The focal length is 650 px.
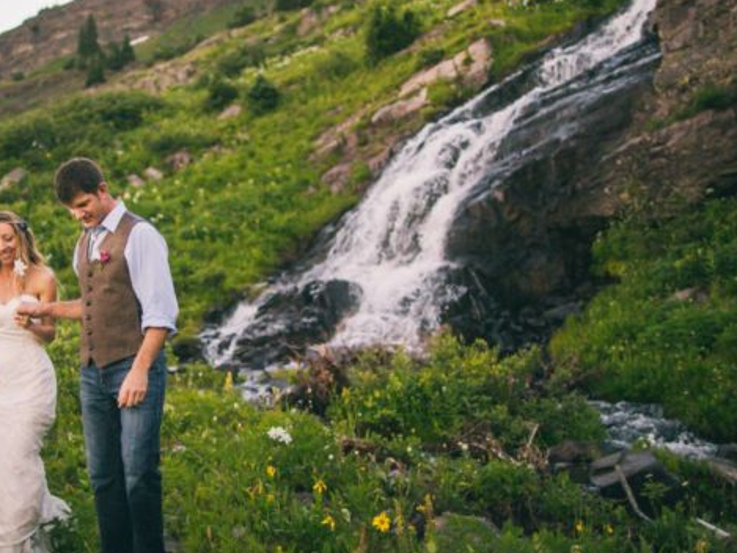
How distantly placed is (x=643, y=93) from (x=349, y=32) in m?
24.6

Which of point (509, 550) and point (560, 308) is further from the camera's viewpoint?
point (560, 308)

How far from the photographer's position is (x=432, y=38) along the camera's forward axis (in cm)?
2546

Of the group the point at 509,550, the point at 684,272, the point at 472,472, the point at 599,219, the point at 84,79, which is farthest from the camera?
the point at 84,79

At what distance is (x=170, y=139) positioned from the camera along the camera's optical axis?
23.6 meters

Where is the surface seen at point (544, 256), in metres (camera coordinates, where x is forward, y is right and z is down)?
(13.80, 3.38, -0.44)

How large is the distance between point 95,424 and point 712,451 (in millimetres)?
6989

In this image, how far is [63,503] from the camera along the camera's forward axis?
208 inches

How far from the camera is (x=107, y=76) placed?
55670mm

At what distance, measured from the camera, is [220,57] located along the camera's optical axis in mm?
40936

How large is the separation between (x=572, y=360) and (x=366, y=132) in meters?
12.3

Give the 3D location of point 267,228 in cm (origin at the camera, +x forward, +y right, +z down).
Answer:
(1757, -278, -132)

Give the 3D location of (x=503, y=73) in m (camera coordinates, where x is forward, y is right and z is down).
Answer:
(20.42, 3.98, -6.22)

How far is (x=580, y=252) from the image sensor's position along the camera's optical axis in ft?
45.3

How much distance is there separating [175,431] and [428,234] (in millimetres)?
8584

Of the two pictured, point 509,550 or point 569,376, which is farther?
point 569,376

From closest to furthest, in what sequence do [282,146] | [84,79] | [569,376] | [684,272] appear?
[569,376] < [684,272] < [282,146] < [84,79]

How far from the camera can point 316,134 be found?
2281 centimetres

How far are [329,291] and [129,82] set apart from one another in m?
43.0

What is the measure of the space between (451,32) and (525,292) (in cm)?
1493

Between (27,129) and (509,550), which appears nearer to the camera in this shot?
(509,550)

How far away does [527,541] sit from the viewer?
16.7ft

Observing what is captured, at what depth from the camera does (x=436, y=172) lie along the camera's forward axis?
1653 cm
